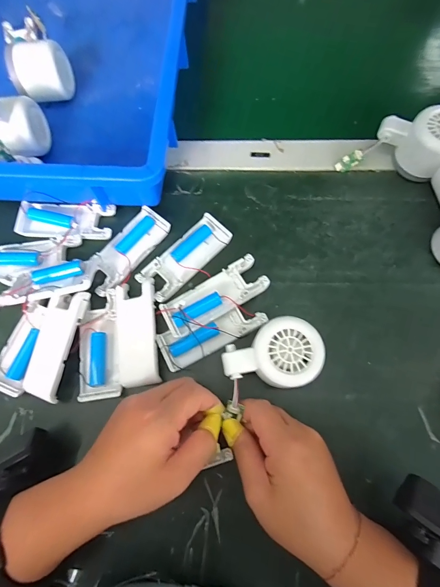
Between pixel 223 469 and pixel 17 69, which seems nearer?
pixel 223 469

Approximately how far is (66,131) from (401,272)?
1.375ft

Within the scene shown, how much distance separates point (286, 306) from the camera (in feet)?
1.055

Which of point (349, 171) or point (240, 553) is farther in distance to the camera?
point (349, 171)

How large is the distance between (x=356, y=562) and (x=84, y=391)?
0.850 ft

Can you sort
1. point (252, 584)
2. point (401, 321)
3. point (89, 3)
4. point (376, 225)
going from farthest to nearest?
point (89, 3) > point (376, 225) > point (401, 321) > point (252, 584)

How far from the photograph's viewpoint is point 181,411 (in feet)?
0.766

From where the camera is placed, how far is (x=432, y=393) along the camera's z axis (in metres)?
0.295

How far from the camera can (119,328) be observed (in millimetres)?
314

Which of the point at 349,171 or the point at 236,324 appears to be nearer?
the point at 236,324

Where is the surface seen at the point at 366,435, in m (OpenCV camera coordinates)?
(0.134, 0.129, 0.286)

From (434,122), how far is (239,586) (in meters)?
0.462

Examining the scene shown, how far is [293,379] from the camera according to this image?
0.831 feet

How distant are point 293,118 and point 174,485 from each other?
16.37 inches

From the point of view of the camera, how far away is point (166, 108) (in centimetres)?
30.7

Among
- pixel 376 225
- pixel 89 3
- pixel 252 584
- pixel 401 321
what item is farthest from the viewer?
pixel 89 3

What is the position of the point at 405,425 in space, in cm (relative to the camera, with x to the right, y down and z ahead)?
(17.1, 12.2, 28.9)

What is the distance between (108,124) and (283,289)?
11.43 inches

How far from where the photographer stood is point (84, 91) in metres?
0.396

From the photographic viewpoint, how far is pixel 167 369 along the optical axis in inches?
11.63

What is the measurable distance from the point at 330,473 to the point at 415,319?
175 millimetres

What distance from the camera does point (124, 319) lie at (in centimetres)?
31.3

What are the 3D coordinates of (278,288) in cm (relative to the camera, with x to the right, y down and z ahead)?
(6.2, -0.6, 32.9)
